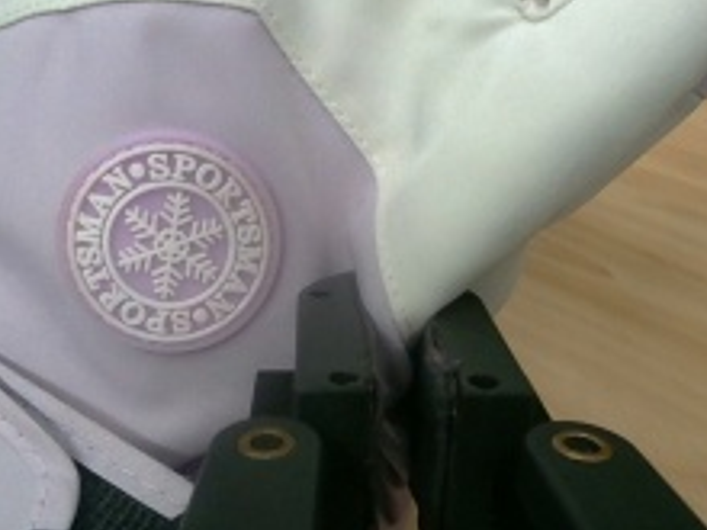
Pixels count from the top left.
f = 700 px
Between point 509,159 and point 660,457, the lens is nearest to point 509,159.
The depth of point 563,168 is 8.9 cm.
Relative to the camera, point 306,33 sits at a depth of 9.0 cm.
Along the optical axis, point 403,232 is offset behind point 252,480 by 3.1 cm.
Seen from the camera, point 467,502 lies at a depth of 7.9 cm.
